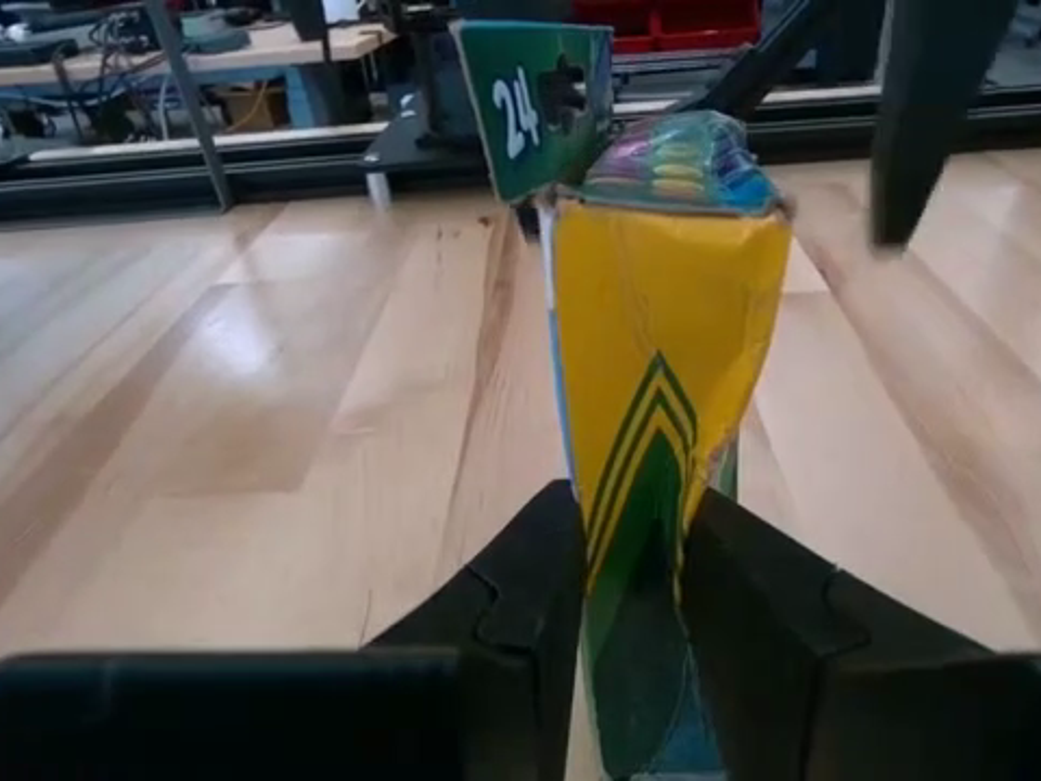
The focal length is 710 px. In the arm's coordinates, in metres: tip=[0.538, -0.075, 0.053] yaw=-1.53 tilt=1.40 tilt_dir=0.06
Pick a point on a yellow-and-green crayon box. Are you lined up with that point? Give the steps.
Yellow-and-green crayon box: pixel (671, 231)
Where the gripper would land if lowered straight down: (632, 519)
Gap right in the image ≈ 0.007 m
Gap up in the image ≈ -0.012 m, after correcting for the viewing angle (in raw pixels, the point is above the landing spot)
Image right, in the arm's axes = (cos(yaw), sin(yaw)) = (cos(-1.53), sin(-1.53)) = (0.041, -0.999)
Image up, in the arm's axes = (-sin(yaw), cos(yaw)) = (0.999, 0.041)
Move = gap right · image right + gap up · image up = 0.007 · (0.041, -0.999) + (-0.012) · (0.999, 0.041) = (-0.012, -0.007) m
New position = tip + move = (0.538, -0.075) + (-0.012, -0.007) = (0.526, -0.082) m
Length of the move = √((-0.012)² + (-0.007)²) = 0.014 m
Lined up (within 0.02 m)? 0.014 < 0.02, so yes
